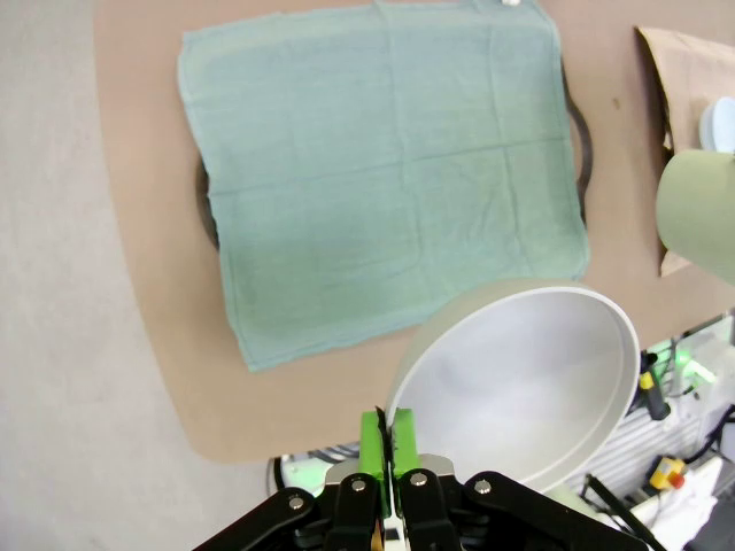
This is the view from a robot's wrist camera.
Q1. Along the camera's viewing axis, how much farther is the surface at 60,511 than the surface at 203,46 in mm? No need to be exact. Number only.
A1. 934

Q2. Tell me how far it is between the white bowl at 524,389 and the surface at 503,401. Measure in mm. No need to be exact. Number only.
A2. 11

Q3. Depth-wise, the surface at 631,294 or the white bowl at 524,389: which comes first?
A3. white bowl at 524,389

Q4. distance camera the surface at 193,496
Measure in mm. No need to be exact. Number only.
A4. 1398

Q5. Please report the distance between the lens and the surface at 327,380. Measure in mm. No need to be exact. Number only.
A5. 472

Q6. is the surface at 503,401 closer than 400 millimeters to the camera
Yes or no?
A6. Yes.

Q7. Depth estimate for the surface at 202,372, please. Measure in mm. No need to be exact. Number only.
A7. 429

